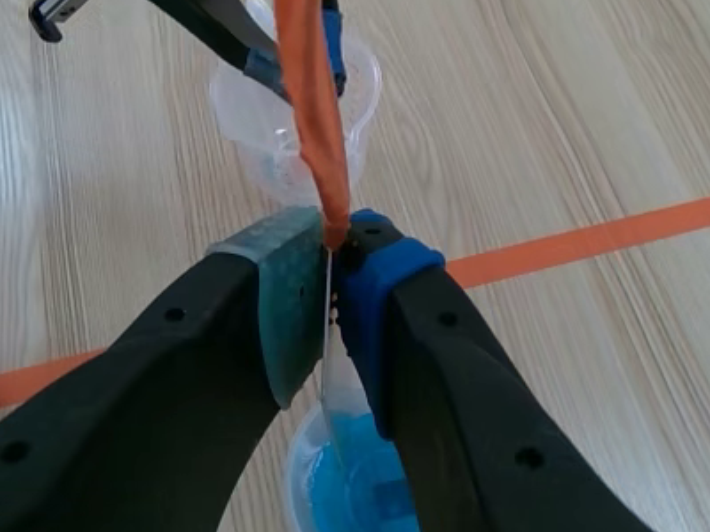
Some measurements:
<question>what is distance of the surface at 153,77 to the camera
(in centimeters) A rough figure will do. Leave out the unit.</question>
<answer>50</answer>
<question>What's the camera depth reading for the surface at 467,132? (in centimeters) A rough figure will do. Leave out the unit.</question>
<answer>47</answer>
<question>The surface at 276,282 or the surface at 158,224, farther from camera?</question>
<answer>surface at 158,224</answer>
<question>Give me the range from the camera to the surface at 121,167. (in centimeters) A rough figure will do. Leave out the unit.</question>
<answer>47</answer>
<question>For the surface at 100,298 and the surface at 249,43, whose distance to the camera is larger?</question>
<answer>surface at 100,298</answer>
